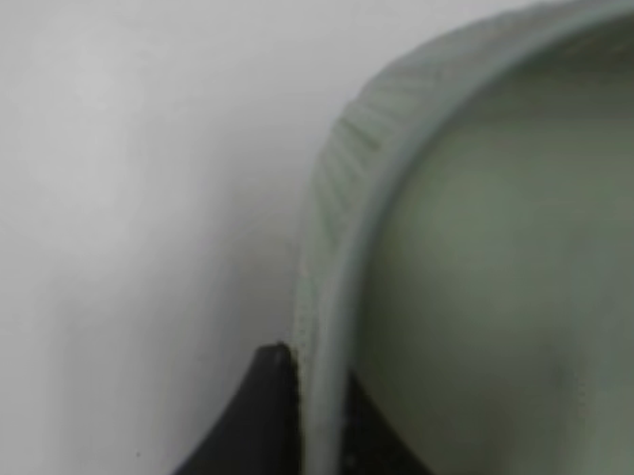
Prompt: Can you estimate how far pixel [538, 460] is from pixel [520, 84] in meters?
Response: 0.100 m.

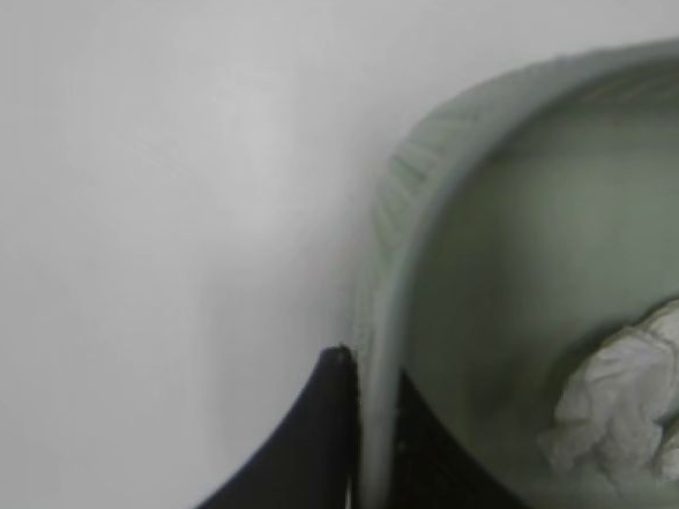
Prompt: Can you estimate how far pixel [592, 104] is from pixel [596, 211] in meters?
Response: 0.032 m.

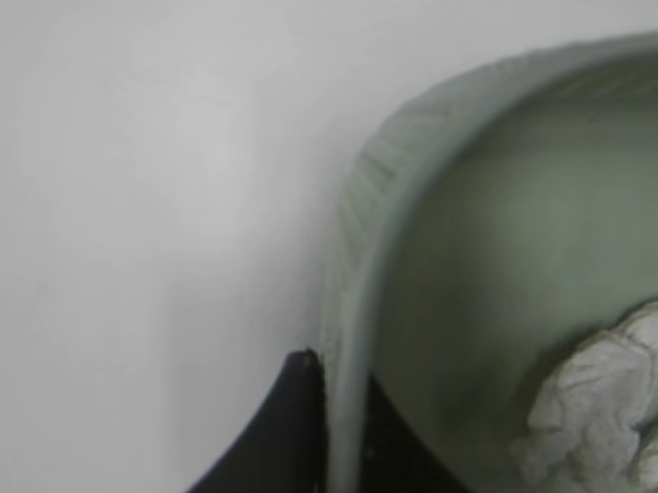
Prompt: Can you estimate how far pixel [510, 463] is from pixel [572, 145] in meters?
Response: 0.099 m.

